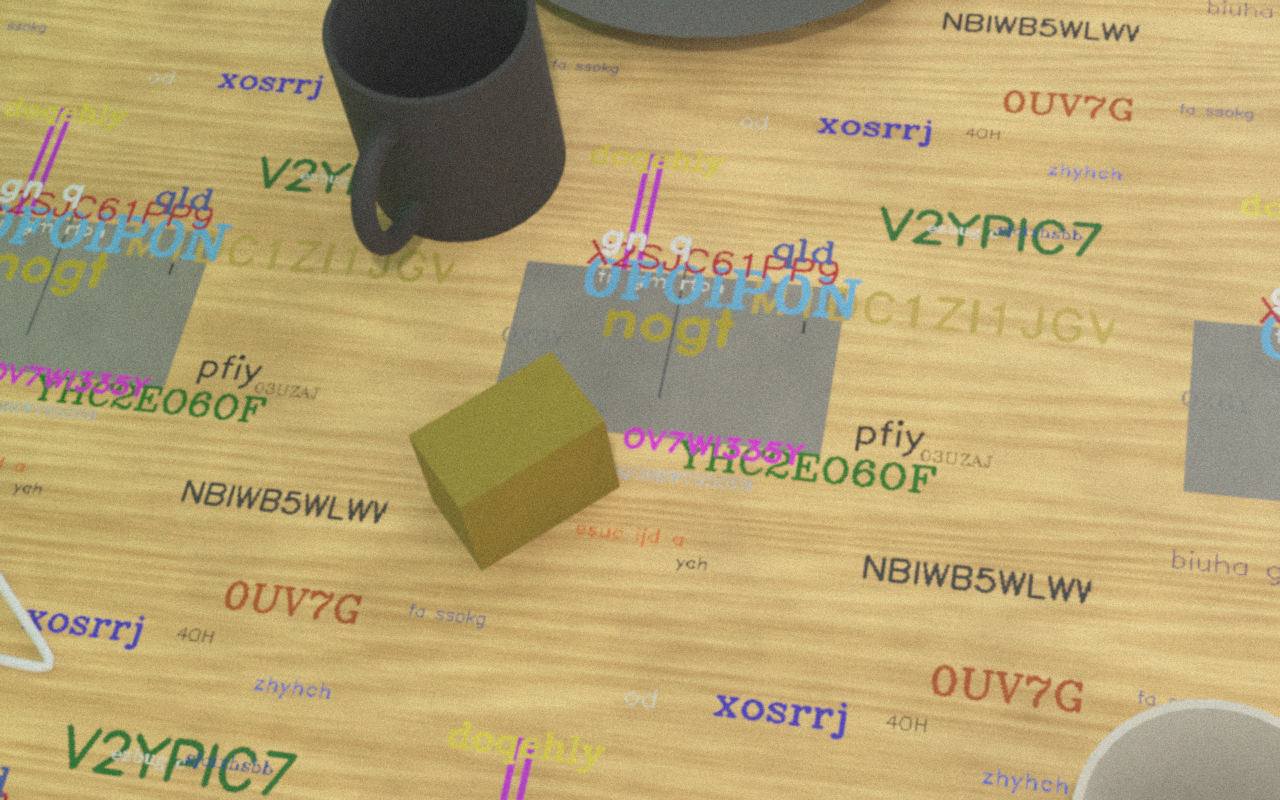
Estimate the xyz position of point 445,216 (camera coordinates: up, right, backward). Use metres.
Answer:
(0.075, -0.080, -0.901)

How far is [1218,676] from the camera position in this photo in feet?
2.551

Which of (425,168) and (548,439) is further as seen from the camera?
(425,168)

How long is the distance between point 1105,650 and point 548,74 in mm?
318

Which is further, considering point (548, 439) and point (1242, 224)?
point (1242, 224)

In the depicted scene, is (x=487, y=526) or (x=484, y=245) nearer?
(x=487, y=526)

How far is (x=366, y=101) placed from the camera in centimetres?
85.0

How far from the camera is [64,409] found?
89.2 centimetres

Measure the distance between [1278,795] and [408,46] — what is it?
1.530 feet

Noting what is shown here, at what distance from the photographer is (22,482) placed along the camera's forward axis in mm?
875

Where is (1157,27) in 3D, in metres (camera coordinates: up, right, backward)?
(0.159, 0.220, -0.937)

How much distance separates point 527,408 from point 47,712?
0.696ft

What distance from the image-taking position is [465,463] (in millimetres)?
800

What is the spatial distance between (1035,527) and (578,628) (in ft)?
0.569

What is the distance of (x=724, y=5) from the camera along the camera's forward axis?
953 millimetres

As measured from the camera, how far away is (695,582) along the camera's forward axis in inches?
32.26

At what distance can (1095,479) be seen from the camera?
825mm
